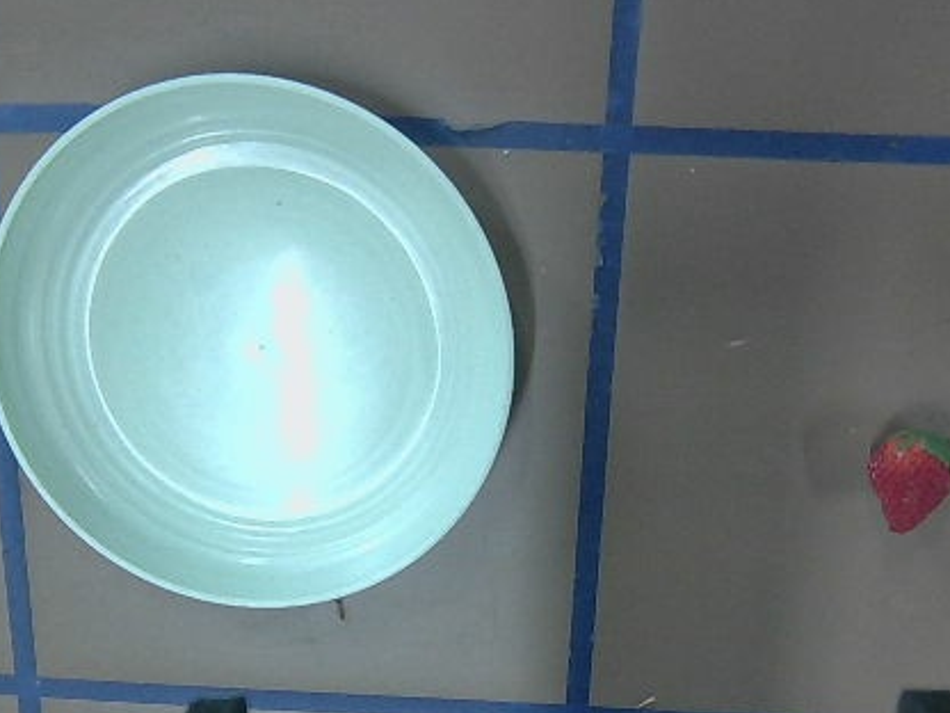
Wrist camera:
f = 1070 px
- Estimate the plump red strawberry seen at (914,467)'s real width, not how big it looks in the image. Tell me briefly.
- The width of the plump red strawberry seen at (914,467) is 3.3 cm.
